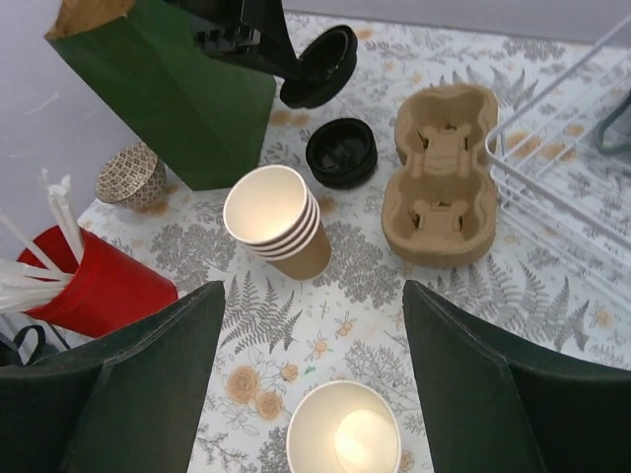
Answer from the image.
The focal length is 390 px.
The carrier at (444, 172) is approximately nine centimetres in width.
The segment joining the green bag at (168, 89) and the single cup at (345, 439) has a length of forty-one centimetres.
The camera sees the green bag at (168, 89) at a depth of forty-two centimetres.
